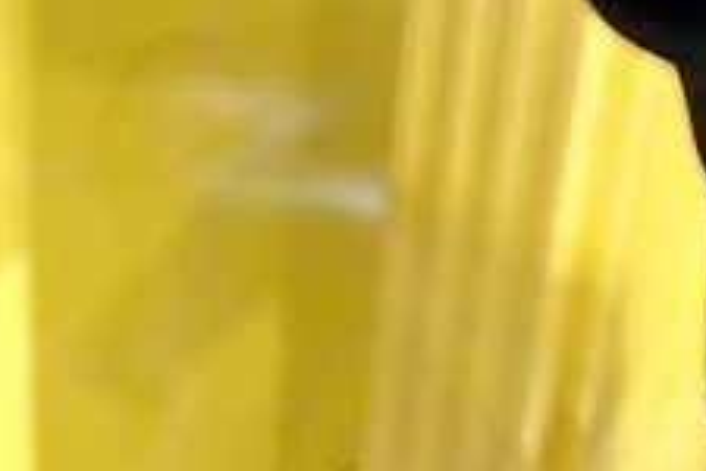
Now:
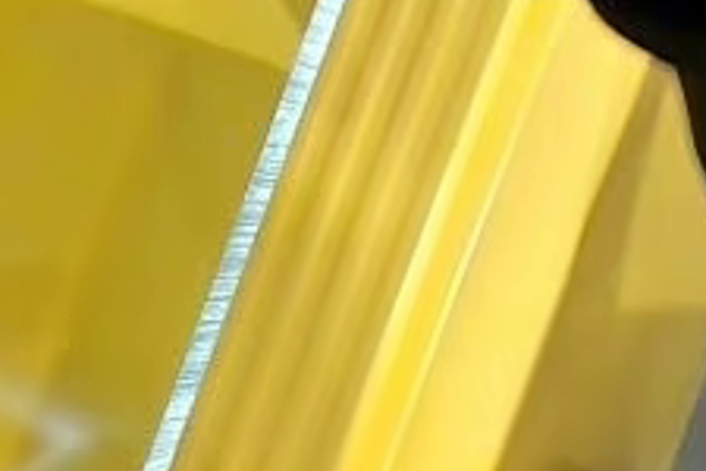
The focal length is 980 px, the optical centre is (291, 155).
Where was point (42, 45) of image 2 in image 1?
out of view
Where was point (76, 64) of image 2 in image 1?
out of view
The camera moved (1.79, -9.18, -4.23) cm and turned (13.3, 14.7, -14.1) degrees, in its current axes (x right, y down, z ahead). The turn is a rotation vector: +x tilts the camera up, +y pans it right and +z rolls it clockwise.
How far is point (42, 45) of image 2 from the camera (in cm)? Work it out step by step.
In image 1: out of view, so can't triangulate
Depth by eye ≈ 58.3 cm
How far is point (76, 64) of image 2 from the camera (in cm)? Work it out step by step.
In image 1: out of view, so can't triangulate
Depth by eye ≈ 61.1 cm
